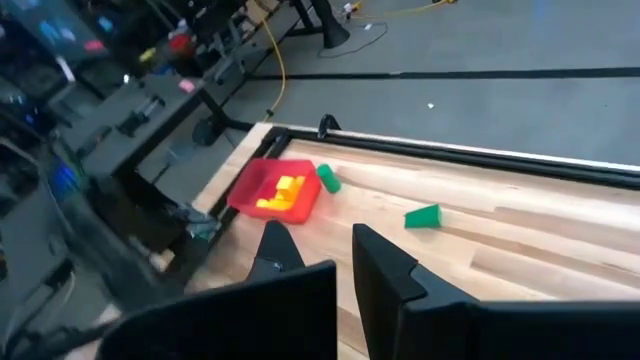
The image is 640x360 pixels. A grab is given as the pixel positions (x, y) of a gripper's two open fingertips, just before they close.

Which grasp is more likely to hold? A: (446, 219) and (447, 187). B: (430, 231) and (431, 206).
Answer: B

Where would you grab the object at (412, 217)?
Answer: [[424, 236], [429, 201]]

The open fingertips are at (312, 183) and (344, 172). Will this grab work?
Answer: No

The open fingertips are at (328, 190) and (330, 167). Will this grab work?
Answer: Yes

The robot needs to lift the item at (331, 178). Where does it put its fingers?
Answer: [[318, 185], [338, 171]]

